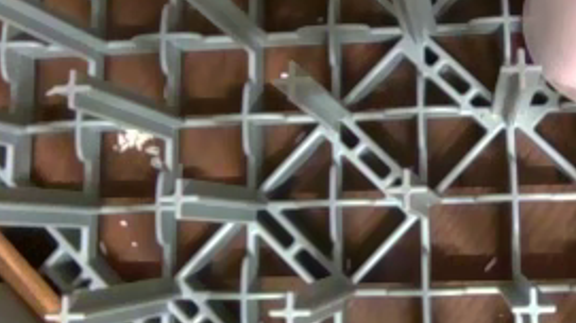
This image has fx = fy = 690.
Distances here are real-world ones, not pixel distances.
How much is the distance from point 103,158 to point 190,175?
Around 0.043 meters.
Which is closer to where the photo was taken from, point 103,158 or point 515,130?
It's point 515,130.
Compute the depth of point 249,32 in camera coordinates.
It's 0.301 meters away.
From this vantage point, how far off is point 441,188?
Maybe 0.287 meters.
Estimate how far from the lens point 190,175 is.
0.328 meters.
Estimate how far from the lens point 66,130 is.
It's roughly 0.343 meters from the lens.
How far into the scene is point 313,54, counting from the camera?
About 0.314 meters.
